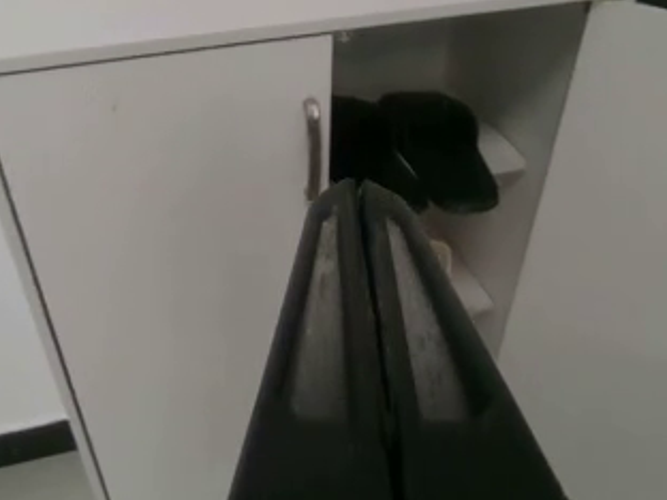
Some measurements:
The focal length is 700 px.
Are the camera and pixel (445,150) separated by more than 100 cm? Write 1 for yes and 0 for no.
0
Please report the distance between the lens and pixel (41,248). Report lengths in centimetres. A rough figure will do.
52 cm
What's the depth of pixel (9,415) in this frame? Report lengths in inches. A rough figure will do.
41 in
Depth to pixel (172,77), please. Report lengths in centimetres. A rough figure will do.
47 cm
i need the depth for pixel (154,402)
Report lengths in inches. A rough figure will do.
27 in
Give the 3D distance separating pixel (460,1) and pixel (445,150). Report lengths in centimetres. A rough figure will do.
25 cm
